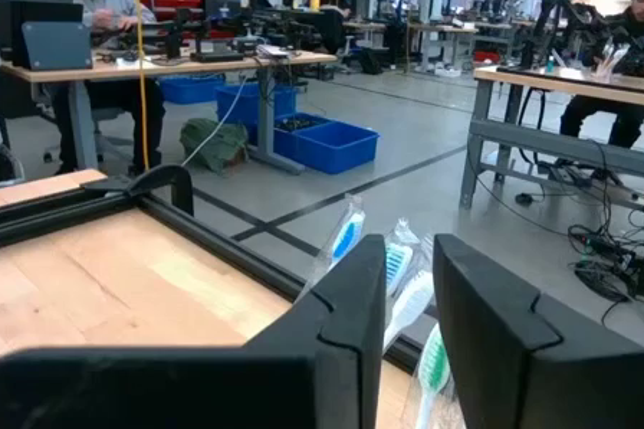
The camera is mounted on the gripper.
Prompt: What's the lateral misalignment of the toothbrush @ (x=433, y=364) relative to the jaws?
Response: 2.0 cm to the right or so.

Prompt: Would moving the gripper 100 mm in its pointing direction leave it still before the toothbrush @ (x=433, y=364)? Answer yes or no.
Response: no

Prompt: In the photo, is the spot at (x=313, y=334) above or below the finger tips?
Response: In the photo, the spot at (x=313, y=334) is below the finger tips.

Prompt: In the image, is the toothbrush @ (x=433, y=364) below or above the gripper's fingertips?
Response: The toothbrush @ (x=433, y=364) appears below the gripper's fingertips in the image.

